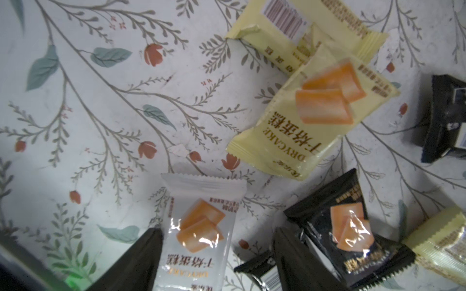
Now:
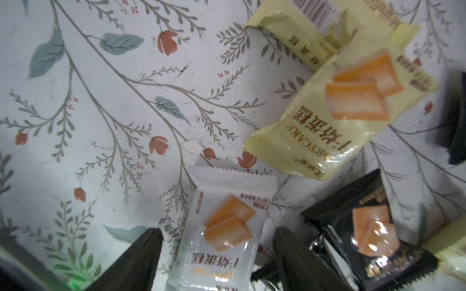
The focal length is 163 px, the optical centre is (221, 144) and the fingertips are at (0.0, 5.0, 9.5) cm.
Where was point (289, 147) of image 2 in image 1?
[266, 149]
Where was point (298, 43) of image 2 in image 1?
[273, 53]
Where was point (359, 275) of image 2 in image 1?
[339, 269]
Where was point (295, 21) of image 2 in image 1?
[268, 34]
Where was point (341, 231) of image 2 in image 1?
[320, 228]
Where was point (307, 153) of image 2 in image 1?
[283, 155]
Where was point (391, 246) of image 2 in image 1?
[367, 241]
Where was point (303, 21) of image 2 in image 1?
[276, 33]
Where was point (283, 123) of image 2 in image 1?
[259, 127]
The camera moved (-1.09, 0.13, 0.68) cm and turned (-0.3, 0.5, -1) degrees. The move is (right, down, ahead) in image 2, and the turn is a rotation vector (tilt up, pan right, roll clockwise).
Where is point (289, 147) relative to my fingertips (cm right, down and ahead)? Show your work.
In image 1: (266, 149)
Lens distortion: small
Without the rotation = (266, 149) rotated by (0.3, -0.5, 1) degrees = (264, 149)
Parallax in x = 264 - 289 = -25 px
Pixels from centre = 264 - 221 = 43 px
Depth = (focal length × move right - pixels from centre × move ahead) / parallax = (163 × (-1.09) - 43 × 0.68) / (-25) = (-177.67 - 29.24) / (-25) = -206.91 / (-25) = 8.3 cm
Right of the camera = (x - centre x) × depth / focal length = (289 - 221) × 8.3 / 163 = 3.5 cm
Down from the camera = (y - centre y) × depth / focal length = (147 - 144) × 8.3 / 163 = 0.2 cm
Offset = (right, down, depth) - fingertips = (3.5, 0.2, 8.3) - (0.0, 5.0, 9.5) = (3.5, -4.8, -1.2) cm
Between the fingers? no
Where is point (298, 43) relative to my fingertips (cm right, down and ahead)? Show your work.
In image 1: (273, 53)
Lens distortion: small
Without the rotation = (273, 53) rotated by (0.3, -0.5, 1) degrees = (273, 53)
Parallax in x = 273 - 298 = -25 px
Pixels from centre = 273 - 221 = 52 px
Depth = (focal length × move right - pixels from centre × move ahead) / parallax = (163 × (-1.09) - 52 × 0.68) / (-25) = (-177.67 - 35.36) / (-25) = -213.03 / (-25) = 8.5 cm
Right of the camera ≈ 4.0 cm
Down from the camera ≈ -4.9 cm
Offset = (right, down, depth) - fingertips = (4.0, -4.9, 8.5) - (0.0, 5.0, 9.5) = (4.0, -9.9, -1.0) cm
Between the fingers? no
